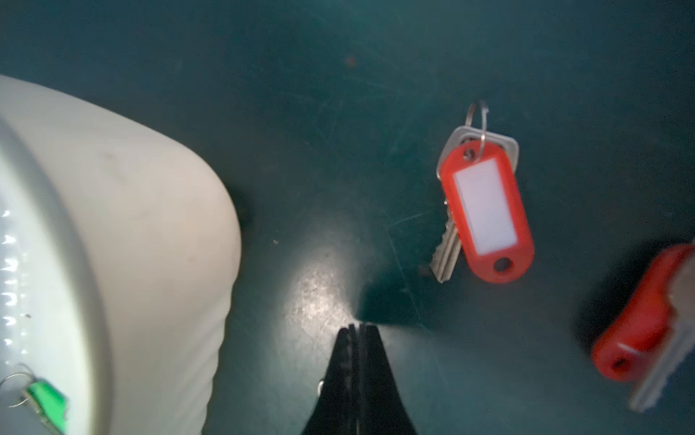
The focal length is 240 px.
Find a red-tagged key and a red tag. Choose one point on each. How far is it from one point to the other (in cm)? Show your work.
Red-tagged key: at (621, 354), depth: about 7.9 cm
Red tag: at (479, 183), depth: about 8.1 cm
Difference across the image: about 6.9 cm
Depth difference = 8.1 - 7.9 = 0.2 cm
Distance = sqrt(difference across the image^2 + depth difference^2) = sqrt(6.9^2 + 0.2^2) = 6.9 cm
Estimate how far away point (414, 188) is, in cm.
9.1
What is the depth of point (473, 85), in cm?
8.2
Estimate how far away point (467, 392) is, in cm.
9.9
